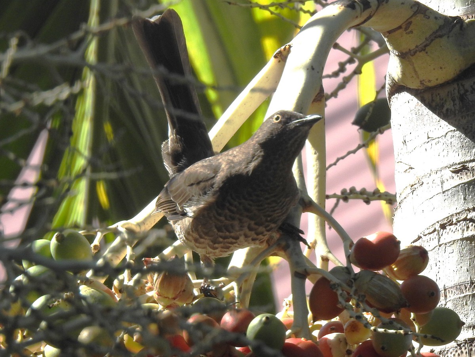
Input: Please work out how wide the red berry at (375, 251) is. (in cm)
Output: 2.0
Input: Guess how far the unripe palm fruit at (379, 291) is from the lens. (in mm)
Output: 468
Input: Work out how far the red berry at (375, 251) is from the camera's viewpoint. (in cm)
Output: 48.5
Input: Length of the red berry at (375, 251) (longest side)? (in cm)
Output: 2.9
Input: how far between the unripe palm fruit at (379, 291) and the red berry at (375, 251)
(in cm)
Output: 2.6
